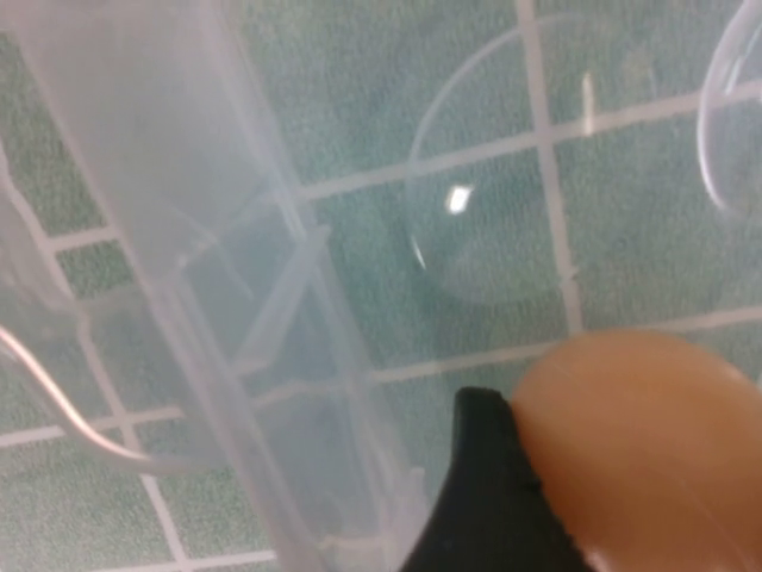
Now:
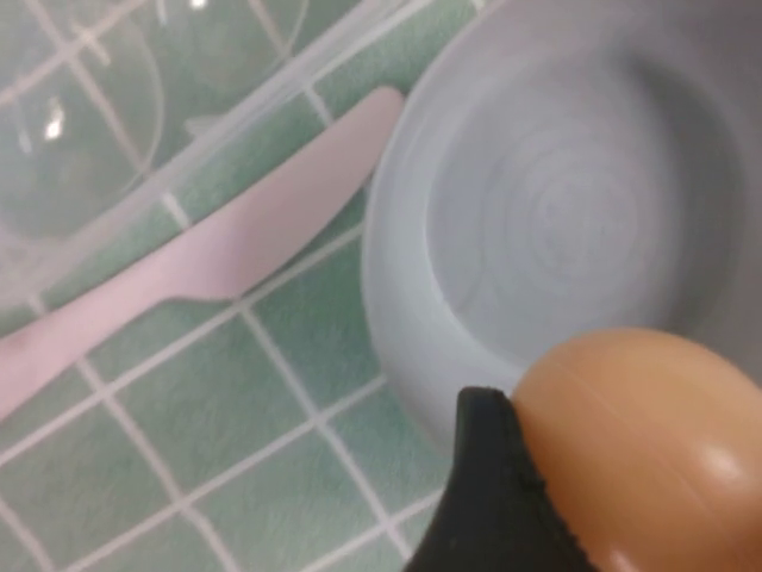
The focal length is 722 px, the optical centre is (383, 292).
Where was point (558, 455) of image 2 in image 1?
moved
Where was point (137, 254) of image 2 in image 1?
hidden
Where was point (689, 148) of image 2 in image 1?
out of view
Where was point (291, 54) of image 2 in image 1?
out of view
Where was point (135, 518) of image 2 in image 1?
out of view
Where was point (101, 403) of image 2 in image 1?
out of view
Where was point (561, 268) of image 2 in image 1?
out of view
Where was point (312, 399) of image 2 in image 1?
out of view
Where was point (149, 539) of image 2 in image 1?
out of view
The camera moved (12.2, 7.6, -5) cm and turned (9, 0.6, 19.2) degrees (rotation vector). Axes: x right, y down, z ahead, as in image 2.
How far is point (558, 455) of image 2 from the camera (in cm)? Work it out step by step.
Match in image 1: it moved, so can't triangulate
Depth: about 10.4 cm
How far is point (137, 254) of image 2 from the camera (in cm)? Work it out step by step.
Match in image 1: hidden, so can't triangulate
Depth: about 20.2 cm
